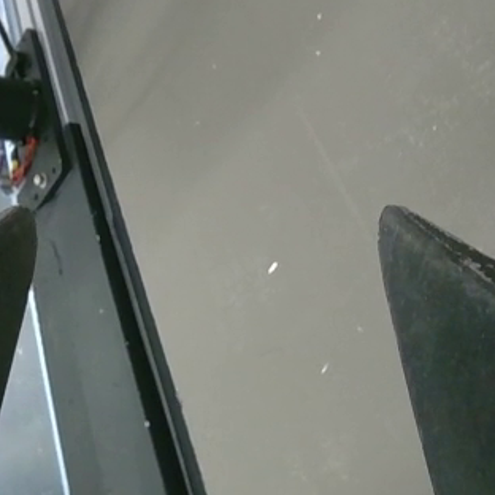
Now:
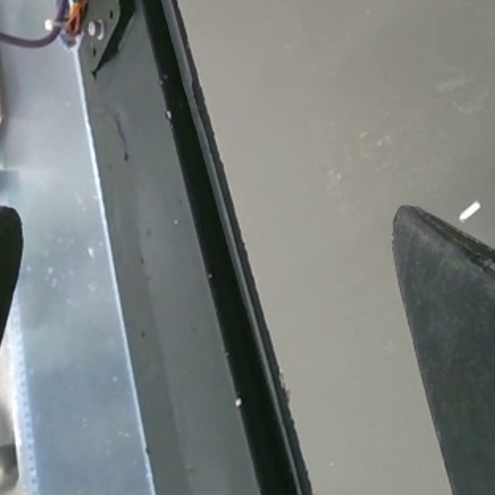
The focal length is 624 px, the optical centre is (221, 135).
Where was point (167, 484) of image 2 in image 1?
out of view
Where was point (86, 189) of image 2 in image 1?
hidden
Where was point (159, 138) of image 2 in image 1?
[89, 254]
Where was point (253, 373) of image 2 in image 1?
[157, 402]
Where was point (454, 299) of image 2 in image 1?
on the gripper
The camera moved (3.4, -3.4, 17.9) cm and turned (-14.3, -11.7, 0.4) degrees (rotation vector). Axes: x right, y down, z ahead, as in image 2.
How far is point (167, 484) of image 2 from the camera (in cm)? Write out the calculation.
Match in image 1: out of view, so can't triangulate
Estimated depth: about 34.1 cm
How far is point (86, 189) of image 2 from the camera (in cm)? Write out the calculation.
Match in image 1: hidden, so can't triangulate
Estimated depth: about 46.4 cm
